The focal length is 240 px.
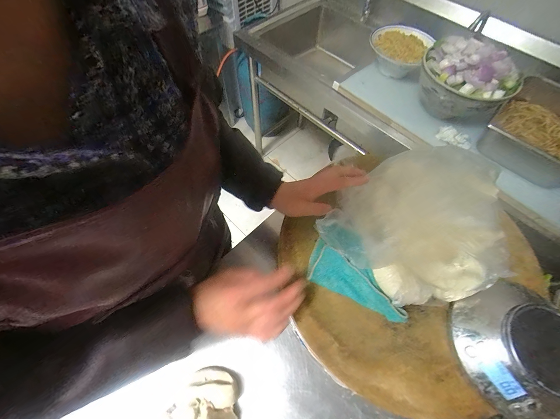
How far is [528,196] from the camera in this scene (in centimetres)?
62.3

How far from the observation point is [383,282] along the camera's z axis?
14.57 inches

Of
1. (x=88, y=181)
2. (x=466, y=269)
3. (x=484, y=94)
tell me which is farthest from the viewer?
(x=484, y=94)

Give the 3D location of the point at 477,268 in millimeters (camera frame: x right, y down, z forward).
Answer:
(242, 72, 290)

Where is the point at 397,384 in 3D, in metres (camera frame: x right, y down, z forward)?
(0.169, 0.253, 0.340)

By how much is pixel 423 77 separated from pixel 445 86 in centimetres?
8.1

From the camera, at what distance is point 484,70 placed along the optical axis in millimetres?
593

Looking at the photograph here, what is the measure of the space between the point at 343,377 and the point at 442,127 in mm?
701

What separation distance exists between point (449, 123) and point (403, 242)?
0.537 m

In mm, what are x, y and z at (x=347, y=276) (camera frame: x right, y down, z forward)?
(112, 111, 392)

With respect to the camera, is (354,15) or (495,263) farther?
(354,15)

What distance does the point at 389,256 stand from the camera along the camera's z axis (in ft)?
1.163

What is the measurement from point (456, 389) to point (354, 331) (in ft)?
0.506

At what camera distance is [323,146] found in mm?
1622

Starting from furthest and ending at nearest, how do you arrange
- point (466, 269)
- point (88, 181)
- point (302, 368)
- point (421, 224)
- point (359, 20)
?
point (359, 20) > point (302, 368) > point (421, 224) > point (466, 269) > point (88, 181)

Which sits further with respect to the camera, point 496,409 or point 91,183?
point 496,409

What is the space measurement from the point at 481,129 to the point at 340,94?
41.2 cm

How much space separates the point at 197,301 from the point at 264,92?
1.245 metres

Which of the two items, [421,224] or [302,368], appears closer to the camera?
[421,224]

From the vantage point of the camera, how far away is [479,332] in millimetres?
343

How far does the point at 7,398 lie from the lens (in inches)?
7.79

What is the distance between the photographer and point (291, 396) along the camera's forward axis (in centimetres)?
41.8

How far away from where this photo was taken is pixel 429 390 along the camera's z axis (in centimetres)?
33.8
